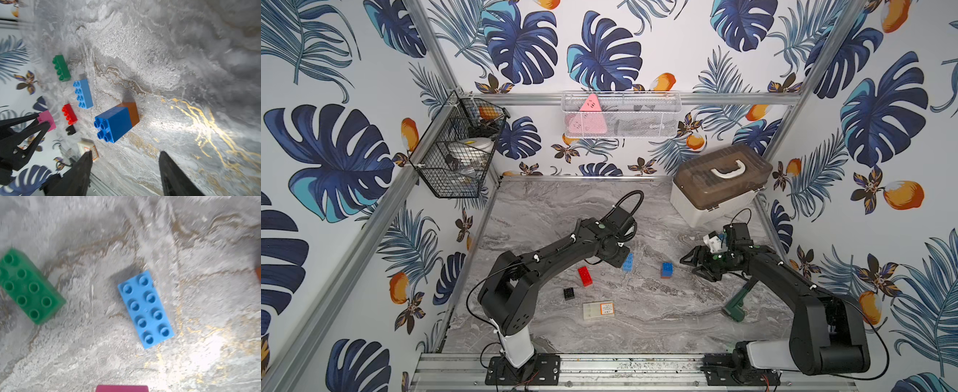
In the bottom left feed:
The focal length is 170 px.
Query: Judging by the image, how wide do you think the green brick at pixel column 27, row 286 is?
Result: The green brick at pixel column 27, row 286 measures 0.035 m across.
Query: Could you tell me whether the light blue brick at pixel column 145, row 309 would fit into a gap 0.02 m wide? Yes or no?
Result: no
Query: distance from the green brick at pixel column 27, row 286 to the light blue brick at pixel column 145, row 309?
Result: The vector from the green brick at pixel column 27, row 286 to the light blue brick at pixel column 145, row 309 has a length of 0.112 m.
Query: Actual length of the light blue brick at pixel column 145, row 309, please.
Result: Measured along its longest side, the light blue brick at pixel column 145, row 309 is about 0.063 m.
